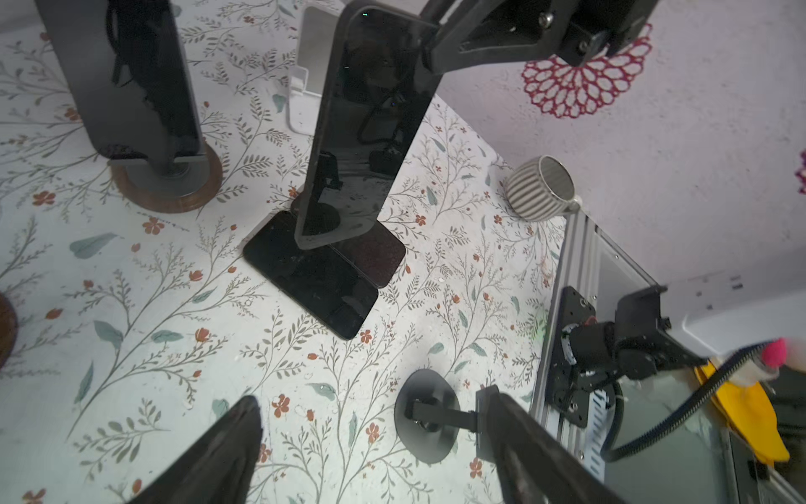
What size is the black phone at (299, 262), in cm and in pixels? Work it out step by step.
Physical size: about 14.6 cm
Edge pixels: (260, 229), (365, 319)
Apparent size = sqrt((365 - 260)^2 + (319 - 229)^2) = 138 px
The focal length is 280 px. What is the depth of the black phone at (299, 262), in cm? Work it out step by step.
Distance from the camera = focal length * physical size / apparent size = 280 * 14.6 / 138 = 29.6 cm
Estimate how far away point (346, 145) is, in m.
0.162
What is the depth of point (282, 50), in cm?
42.3
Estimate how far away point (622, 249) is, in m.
0.628
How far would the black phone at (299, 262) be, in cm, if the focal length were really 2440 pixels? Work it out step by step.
Distance from the camera = focal length * physical size / apparent size = 2440 * 14.6 / 138 = 258.1 cm
